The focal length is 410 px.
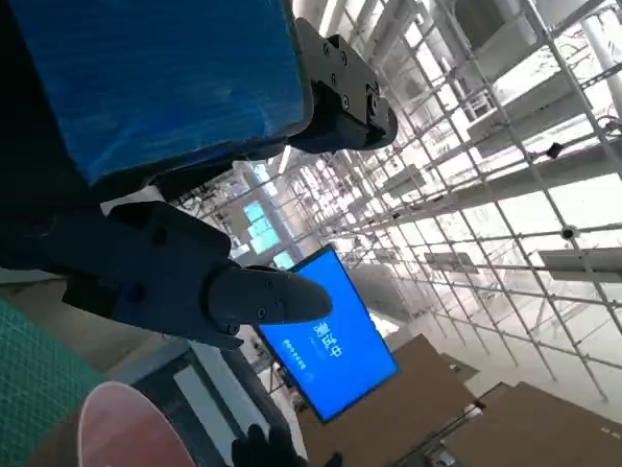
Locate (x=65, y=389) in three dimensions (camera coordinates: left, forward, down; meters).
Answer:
(0.276, 0.454, 0.175)

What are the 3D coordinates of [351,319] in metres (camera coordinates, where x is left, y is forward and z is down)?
(-0.131, 1.324, 0.278)

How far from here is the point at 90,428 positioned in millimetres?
329

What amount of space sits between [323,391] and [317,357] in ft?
0.37

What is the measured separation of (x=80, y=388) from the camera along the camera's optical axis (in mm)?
486

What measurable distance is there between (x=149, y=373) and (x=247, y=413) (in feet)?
0.92

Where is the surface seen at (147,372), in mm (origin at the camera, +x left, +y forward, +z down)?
(429, 1065, 365)

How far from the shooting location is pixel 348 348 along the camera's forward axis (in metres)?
1.33

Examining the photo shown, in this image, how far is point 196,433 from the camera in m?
1.07

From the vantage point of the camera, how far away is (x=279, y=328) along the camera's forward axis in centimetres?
127.3

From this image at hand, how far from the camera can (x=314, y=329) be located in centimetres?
130.0

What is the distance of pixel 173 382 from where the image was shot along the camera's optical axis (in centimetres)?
107.0

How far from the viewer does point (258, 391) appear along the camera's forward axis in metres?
1.22

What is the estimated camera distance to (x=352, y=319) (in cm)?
132.5
